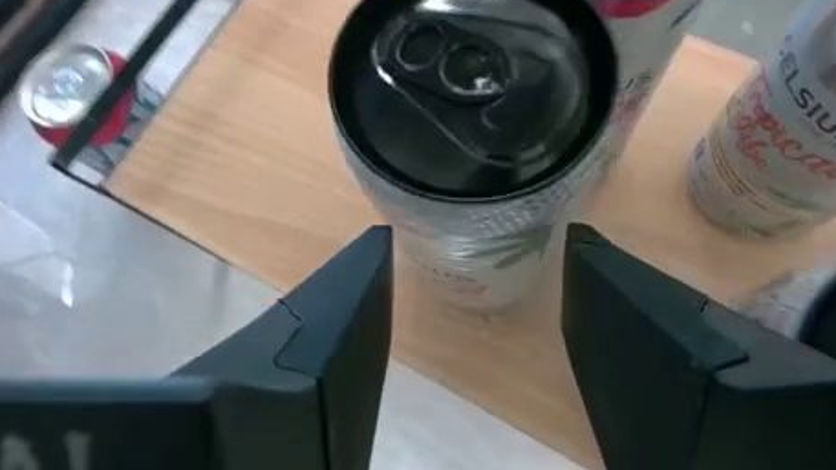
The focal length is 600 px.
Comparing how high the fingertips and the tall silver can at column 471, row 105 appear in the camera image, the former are lower.
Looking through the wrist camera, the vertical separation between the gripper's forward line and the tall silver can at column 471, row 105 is 2.6 centimeters up.
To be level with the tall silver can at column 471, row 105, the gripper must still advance 1.0 centimeters.
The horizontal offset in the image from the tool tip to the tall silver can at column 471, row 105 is 0.3 centimeters left.
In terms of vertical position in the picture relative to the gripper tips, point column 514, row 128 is further up.
